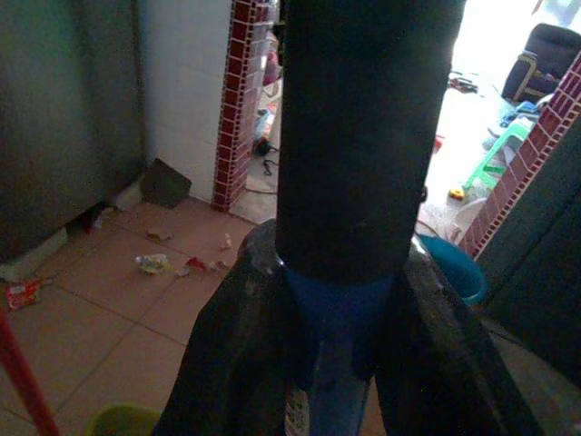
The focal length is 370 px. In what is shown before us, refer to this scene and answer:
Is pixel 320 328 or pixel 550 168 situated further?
pixel 550 168

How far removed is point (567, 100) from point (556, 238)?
37.8cm

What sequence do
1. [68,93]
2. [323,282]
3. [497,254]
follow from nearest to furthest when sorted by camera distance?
[323,282] < [68,93] < [497,254]

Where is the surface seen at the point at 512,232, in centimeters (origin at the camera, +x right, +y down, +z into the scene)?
(66.0, 5.8, 111.7)

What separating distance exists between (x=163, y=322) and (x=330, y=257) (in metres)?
1.017

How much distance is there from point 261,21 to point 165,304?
34.03 inches

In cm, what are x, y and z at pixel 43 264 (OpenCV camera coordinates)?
(-70.9, 14.6, 103.3)

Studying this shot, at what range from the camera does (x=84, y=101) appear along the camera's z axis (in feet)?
3.276

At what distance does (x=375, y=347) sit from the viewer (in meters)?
0.075

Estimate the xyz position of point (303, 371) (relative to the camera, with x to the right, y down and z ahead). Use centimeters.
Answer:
(0.2, 3.3, 7.6)

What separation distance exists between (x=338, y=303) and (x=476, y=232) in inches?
52.65

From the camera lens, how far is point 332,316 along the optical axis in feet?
0.218

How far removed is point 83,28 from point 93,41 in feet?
0.131

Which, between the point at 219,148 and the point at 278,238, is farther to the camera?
the point at 219,148

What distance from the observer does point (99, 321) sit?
93.9 centimetres

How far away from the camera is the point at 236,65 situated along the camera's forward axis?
1.118 m

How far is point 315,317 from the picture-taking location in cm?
6.7

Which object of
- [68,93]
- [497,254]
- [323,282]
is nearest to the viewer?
[323,282]

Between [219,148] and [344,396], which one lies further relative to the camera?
[219,148]

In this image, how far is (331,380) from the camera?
0.251ft

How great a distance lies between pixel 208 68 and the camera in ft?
3.799

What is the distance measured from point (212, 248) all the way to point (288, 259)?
3.942ft

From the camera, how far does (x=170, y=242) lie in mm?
1214
